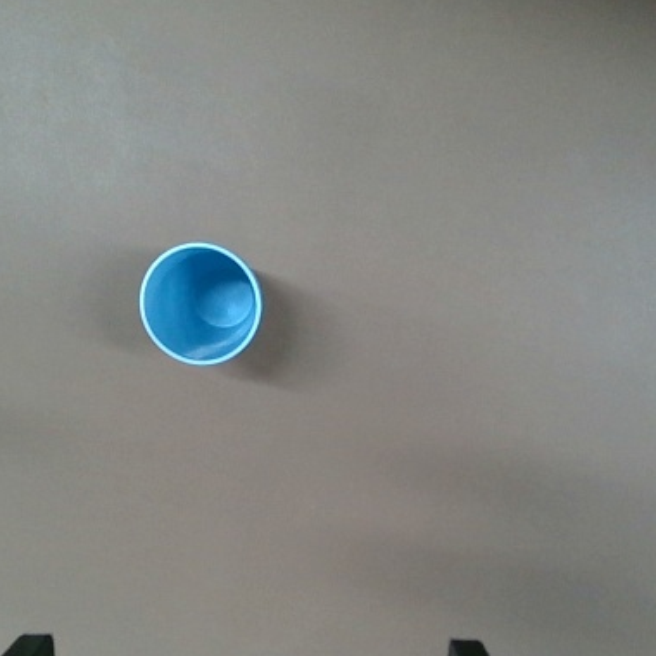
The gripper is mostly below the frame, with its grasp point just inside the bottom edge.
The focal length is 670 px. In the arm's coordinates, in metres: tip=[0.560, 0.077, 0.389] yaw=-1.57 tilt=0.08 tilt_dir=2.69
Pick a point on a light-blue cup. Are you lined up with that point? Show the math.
Light-blue cup: at (199, 294)
Where the gripper would land: (300, 393)
Error right in the picture ~ -0.078 m
Error up in the picture ~ 0.081 m
Picture right, in the arm's axes = (cos(yaw), sin(yaw)) = (cos(-1.57), sin(-1.57)) = (0.001, -1.000)
Picture up, in the arm's axes = (-sin(yaw), cos(yaw)) = (1.000, 0.001)
Move = error right * picture right + error up * picture up = -0.078 * (0.001, -1.000) + 0.081 * (1.000, 0.001) = (0.081, 0.078) m
Target = tip + move = (0.560, 0.077) + (0.081, 0.078) = (0.641, 0.155) m
Distance to move = sqrt(0.081**2 + 0.078**2) = 0.112 m
Lined up (within 0.02 m)? 0.112 >= 0.02, so no
